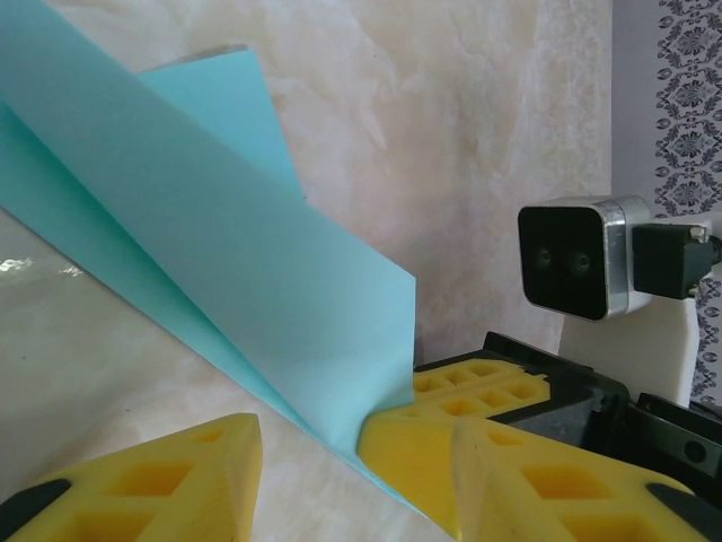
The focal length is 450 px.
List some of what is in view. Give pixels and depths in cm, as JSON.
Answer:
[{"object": "paper", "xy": [227, 250], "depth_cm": 10.8}]

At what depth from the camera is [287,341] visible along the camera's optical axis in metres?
0.12

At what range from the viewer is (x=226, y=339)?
117mm

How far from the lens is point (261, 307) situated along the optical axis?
0.11 m

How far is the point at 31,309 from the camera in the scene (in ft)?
0.28

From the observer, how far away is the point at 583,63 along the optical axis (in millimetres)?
399

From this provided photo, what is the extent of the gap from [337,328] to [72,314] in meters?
0.06

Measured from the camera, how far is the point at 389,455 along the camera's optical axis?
0.12 metres

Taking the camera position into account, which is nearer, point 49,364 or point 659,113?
point 49,364

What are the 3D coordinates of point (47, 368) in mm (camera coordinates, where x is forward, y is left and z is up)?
(87, 60, -18)

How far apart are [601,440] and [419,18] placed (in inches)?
6.83

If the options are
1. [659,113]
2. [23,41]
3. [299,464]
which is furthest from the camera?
[659,113]

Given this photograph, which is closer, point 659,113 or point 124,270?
point 124,270

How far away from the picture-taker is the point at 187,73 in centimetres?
10.6

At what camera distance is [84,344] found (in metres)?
0.09

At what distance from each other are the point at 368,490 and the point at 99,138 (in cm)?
14.8

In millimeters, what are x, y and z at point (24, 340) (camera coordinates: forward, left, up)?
(83, 63, -12)

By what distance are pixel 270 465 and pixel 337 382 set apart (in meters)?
0.04
